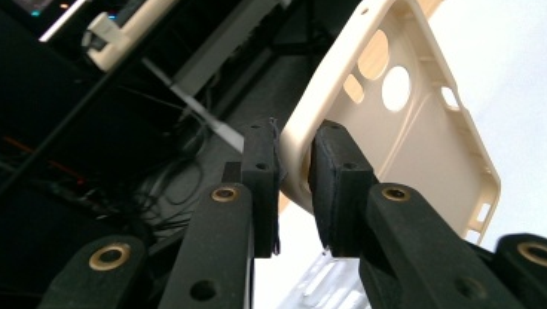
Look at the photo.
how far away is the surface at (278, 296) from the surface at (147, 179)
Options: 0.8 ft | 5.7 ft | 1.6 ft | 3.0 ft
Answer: 5.7 ft
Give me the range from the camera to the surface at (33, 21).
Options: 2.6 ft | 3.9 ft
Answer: 3.9 ft
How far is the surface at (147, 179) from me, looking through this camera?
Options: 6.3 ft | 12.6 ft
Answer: 6.3 ft
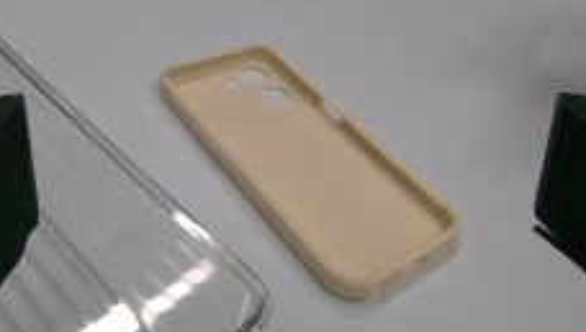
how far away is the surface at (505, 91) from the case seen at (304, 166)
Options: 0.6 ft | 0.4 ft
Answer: 0.6 ft
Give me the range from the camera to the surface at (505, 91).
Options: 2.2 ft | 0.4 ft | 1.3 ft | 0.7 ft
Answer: 1.3 ft
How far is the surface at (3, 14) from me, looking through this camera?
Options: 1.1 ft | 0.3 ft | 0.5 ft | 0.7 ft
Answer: 1.1 ft
